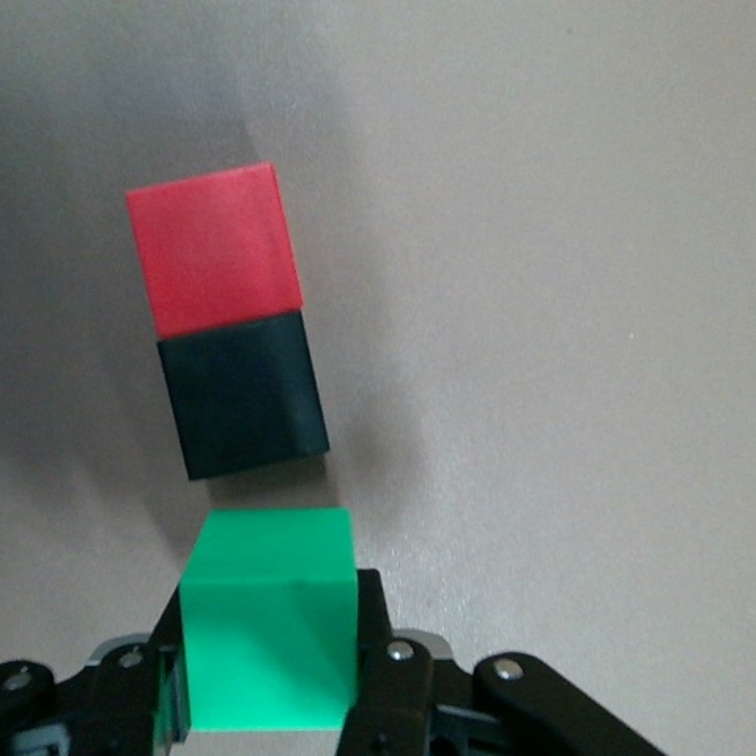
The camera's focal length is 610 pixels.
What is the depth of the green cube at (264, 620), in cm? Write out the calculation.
Real size ≈ 3.5 cm
Endpoints: (181, 620), (356, 620)
Size in pixels = 356 - 181 = 175 px
Depth = focal length * real size / size in pixels = 610 * 3.5 / 175 = 12.2 cm
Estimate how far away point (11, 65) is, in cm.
16.7
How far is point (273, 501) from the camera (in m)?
0.178
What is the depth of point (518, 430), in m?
0.180
